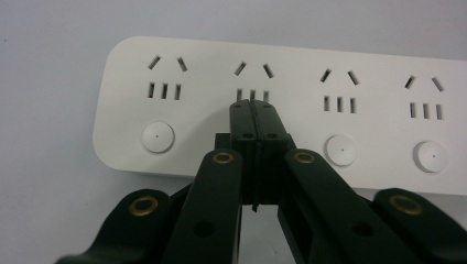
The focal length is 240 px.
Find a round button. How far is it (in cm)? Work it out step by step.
Position in the image: (159, 135)
Edges: (142, 138), (173, 138)
Apparent size = 173 - 142 = 31 px
Real size: about 1.4 cm
Distance from the camera = focal length * real size / apparent size = 240 * 1.4 / 31 = 10.8 cm
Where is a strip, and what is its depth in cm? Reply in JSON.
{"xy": [340, 70], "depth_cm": 11.8}
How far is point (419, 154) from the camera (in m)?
0.109
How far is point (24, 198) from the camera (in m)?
0.132
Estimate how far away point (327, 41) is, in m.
0.155
